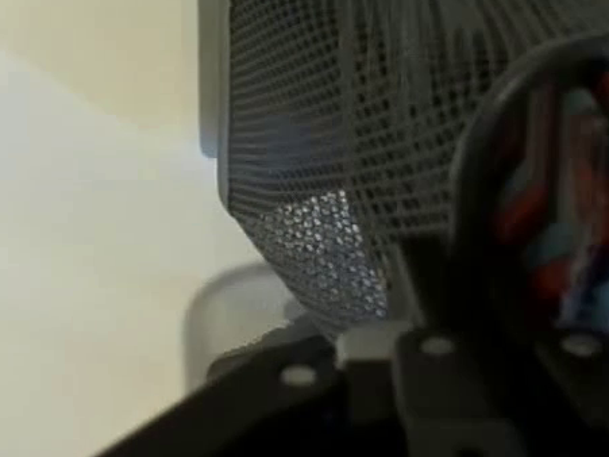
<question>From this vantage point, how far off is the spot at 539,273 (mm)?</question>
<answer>160 mm.</answer>
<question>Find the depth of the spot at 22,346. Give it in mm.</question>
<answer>285 mm.</answer>
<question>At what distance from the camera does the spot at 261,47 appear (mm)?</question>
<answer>235 mm.</answer>
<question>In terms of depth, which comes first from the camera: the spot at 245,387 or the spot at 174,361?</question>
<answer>The spot at 245,387.</answer>
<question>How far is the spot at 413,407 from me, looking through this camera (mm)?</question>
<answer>112 mm.</answer>
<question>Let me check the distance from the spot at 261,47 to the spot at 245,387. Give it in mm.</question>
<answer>132 mm.</answer>
